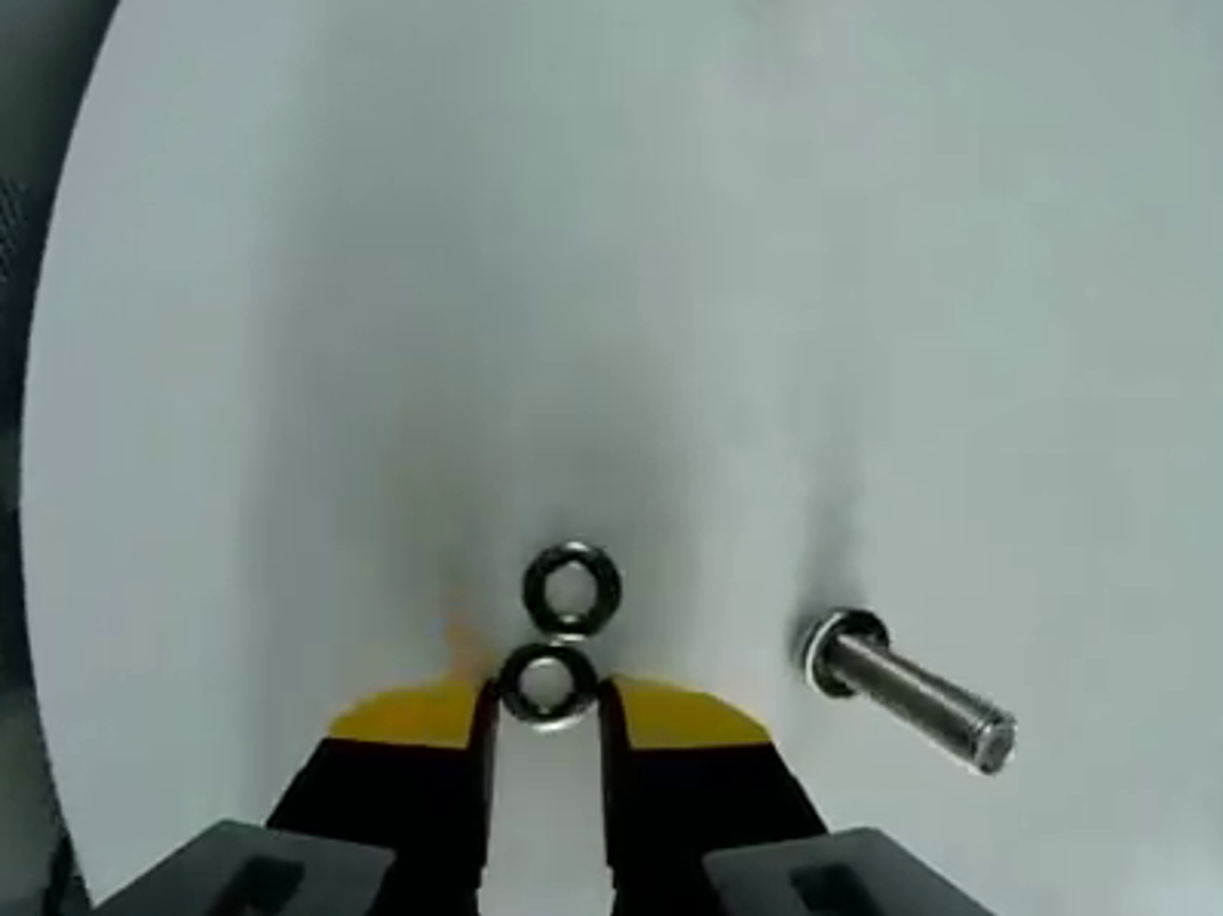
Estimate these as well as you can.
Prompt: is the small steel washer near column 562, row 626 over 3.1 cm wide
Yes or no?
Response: no

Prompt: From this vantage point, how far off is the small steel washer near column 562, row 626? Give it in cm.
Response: 12.0 cm

